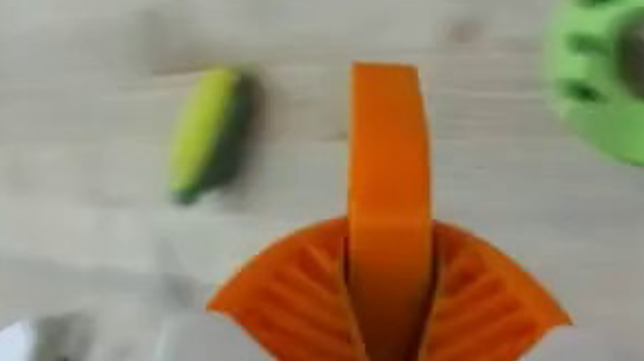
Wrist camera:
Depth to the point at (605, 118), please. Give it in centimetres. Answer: 33.1cm
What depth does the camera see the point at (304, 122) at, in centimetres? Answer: 46.8cm
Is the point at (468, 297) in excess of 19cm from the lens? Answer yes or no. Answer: No
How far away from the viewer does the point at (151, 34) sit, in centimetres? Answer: 54.8cm
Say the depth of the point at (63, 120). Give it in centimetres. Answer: 62.7cm
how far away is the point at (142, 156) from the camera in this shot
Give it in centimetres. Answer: 56.9cm
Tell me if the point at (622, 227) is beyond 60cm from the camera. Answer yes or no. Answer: No
